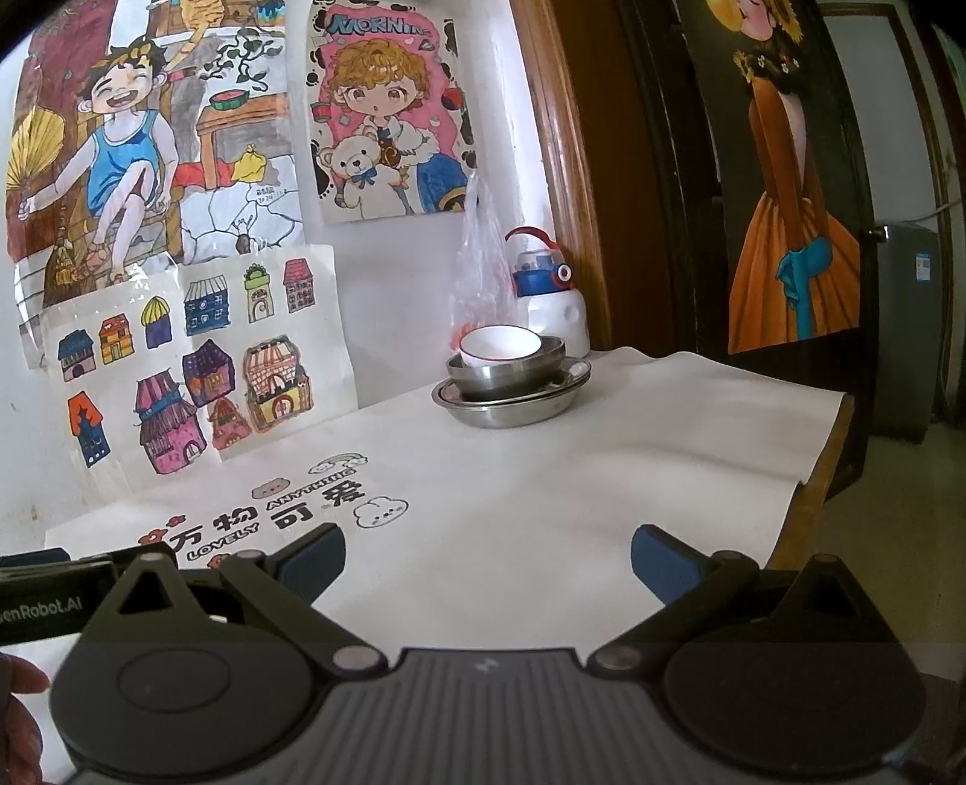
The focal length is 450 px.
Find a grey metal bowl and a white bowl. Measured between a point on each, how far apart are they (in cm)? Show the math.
Grey metal bowl: pixel (505, 380), depth ≈ 43.1 cm
White bowl: pixel (494, 345), depth ≈ 47.4 cm
Gap in the image plane ≈ 4.3 cm
Depth gap = 47.4 − 43.1 = 4.3 cm
Distance = √(gap in the image plane² + depth gap²) = √(4.3² + 4.3²) = 6.1 cm
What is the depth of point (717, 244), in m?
0.745
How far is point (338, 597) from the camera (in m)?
0.229
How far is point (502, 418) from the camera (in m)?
0.415
